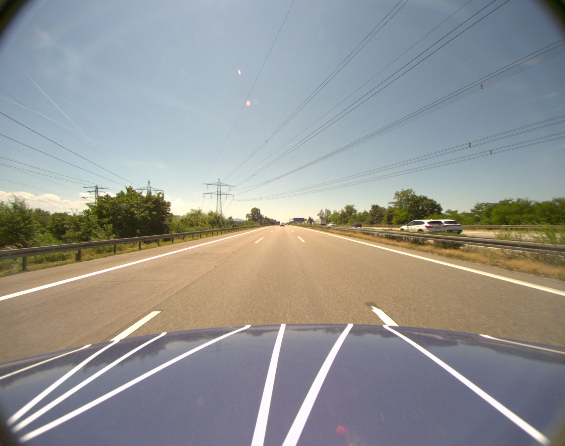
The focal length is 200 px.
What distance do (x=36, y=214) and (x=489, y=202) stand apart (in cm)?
4992

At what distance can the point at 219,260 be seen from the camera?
9.01 meters

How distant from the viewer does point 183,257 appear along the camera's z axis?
393 inches

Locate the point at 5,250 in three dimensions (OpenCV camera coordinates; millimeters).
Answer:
(-14003, 1273, 9987)

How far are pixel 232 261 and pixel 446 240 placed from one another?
10093mm

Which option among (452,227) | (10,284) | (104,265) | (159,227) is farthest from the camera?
(159,227)

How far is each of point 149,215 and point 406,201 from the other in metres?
52.6

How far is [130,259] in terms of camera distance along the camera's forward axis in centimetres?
996

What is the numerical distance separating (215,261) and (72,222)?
12.4m

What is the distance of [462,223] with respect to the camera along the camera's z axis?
1424 cm

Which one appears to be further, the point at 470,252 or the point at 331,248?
the point at 331,248

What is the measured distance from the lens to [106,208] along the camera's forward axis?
18.1 metres

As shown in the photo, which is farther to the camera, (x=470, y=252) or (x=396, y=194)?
(x=396, y=194)

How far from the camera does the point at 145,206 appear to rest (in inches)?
747

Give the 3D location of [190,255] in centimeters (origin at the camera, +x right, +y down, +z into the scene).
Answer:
(-515, 165, 1096)

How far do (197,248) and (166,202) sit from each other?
10430mm

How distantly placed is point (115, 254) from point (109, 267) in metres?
4.47

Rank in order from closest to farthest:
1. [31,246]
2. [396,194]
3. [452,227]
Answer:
[31,246]
[452,227]
[396,194]

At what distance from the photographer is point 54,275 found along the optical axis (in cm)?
696

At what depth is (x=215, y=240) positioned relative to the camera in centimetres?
1989

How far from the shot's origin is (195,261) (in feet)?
29.5

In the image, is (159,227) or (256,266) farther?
(159,227)

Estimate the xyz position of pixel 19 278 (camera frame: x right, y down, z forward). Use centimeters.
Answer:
(-889, 179, 669)
